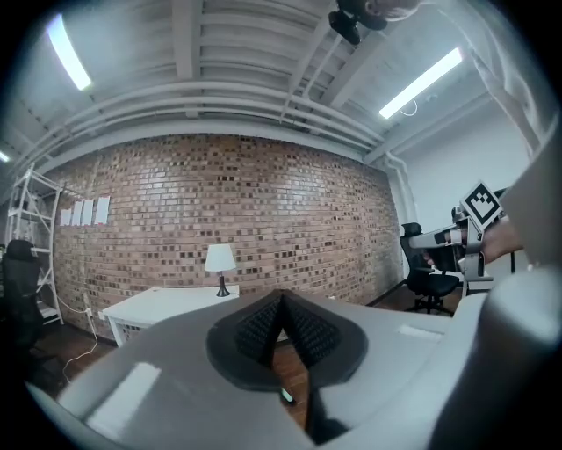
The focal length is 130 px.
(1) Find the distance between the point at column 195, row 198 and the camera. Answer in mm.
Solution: Somewhere near 1103 millimetres.
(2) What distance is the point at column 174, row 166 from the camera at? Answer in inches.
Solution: Roughly 42.1 inches.
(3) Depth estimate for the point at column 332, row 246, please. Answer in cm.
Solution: Close to 151.2 centimetres.
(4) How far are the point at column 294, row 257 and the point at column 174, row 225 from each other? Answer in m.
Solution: About 1.191 metres.
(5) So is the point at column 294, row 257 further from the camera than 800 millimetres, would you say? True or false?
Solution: True
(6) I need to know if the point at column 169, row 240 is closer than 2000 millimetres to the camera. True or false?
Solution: True
